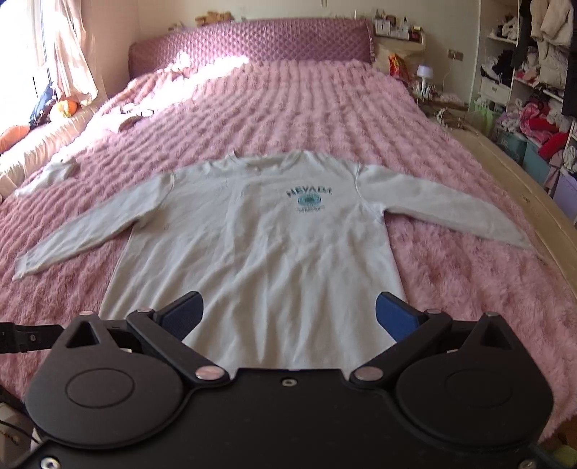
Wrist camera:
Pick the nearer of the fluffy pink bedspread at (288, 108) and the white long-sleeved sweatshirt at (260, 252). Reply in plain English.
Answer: From the camera's viewpoint, the closer of the fluffy pink bedspread at (288, 108) and the white long-sleeved sweatshirt at (260, 252) is the white long-sleeved sweatshirt.
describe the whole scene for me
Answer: A light long-sleeved top with NEVADA printed on the chest is spread out flat on a bed with a fluffy pink cover. Black gripper parts with blue pads show along the bottom edge. Behind it are a pink headboard, a cluttered bedside area and open shelves full of clothes on the right.
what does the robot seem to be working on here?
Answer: It looks like it's about to fold a long-sleeved top that's laid out flat.
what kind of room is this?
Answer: a bedroom
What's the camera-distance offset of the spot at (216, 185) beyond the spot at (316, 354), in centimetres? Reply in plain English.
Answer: The front-to-back separation from the spot at (316, 354) back to the spot at (216, 185) is 29.8 cm.
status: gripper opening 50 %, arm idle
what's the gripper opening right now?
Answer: 50 %
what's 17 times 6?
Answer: 102
